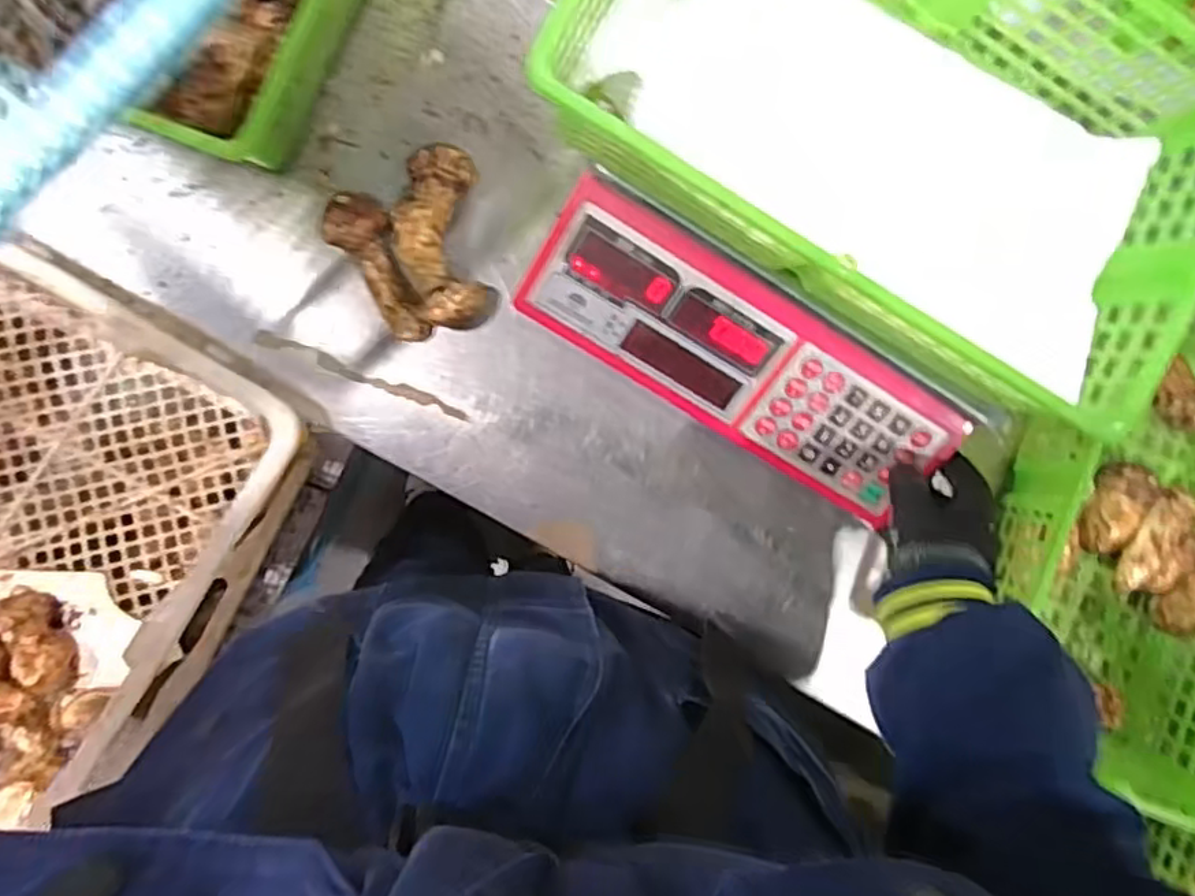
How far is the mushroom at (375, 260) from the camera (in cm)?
51.8
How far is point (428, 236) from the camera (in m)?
0.490
